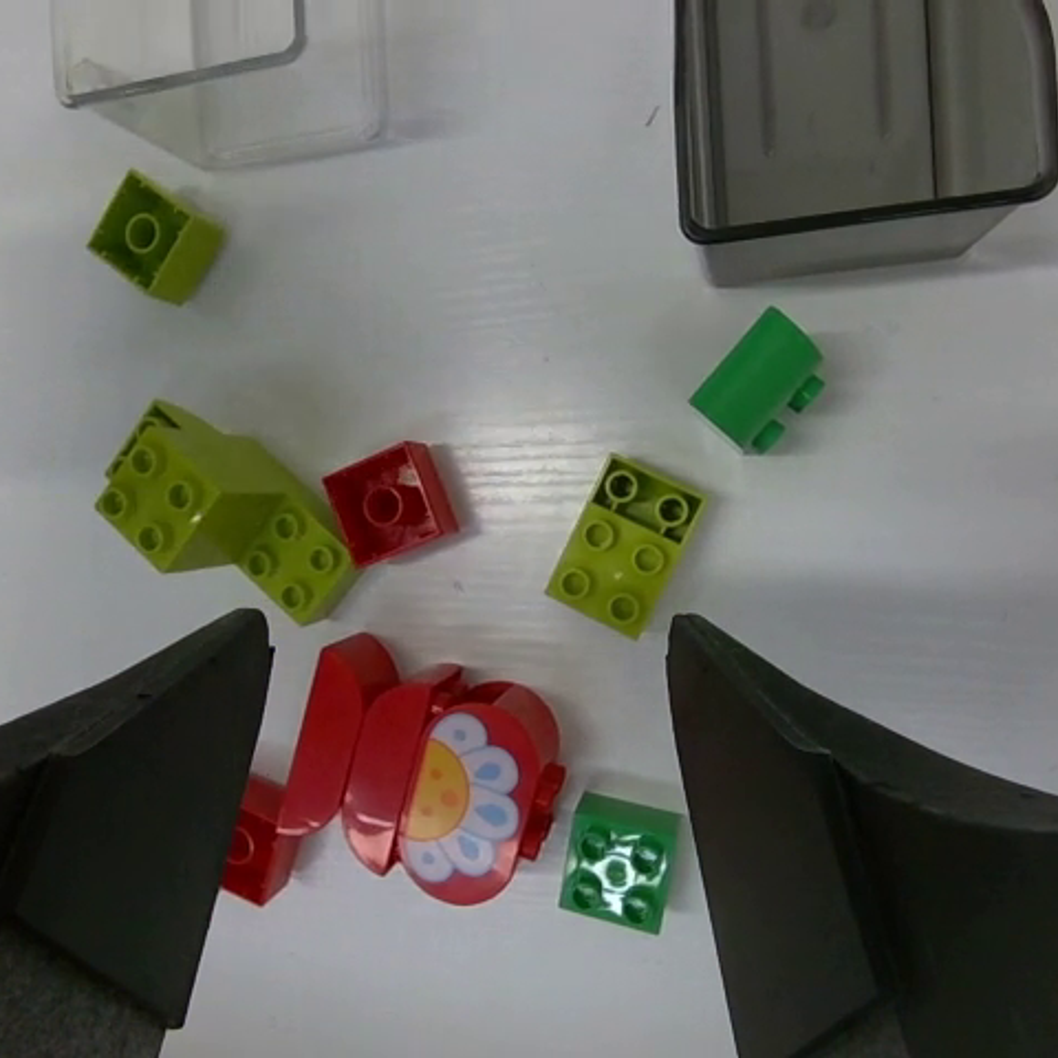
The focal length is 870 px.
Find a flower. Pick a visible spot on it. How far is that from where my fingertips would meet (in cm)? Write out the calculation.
Where the fingertips would meet: at (463, 634), depth ≈ 14.9 cm
Flower: at (461, 814), depth ≈ 25.9 cm
Ahead = object depth − fingertip depth = 25.9 − 14.9 = 11.0 cm
Right of the fingertips ≈ -0.5 cm
Down from the fingertips ≈ 6.8 cm
Straight-line distance = √(ahead² + right² + down²) = √(11.0² + (-0.5)² + 6.8²) = 12.9 cm
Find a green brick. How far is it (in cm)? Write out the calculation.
Pixel: (618, 880)
Edge pixels: (606, 920), (634, 804)
Apparent span = √((634 − 606)² + (920 − 804)²) = 119 px
Real span ≈ 3.5 cm
Distance from the camera = focal length × real span / apparent span = 870 × 3.5 / 119 = 25.6 cm
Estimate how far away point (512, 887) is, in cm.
28.9
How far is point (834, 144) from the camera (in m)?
0.252
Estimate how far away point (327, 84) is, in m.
0.295
